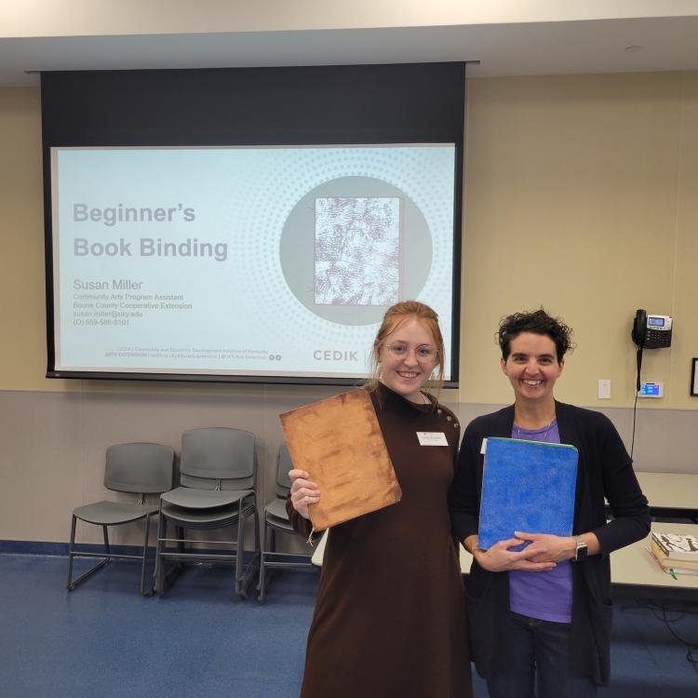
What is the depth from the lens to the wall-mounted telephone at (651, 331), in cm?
337.7
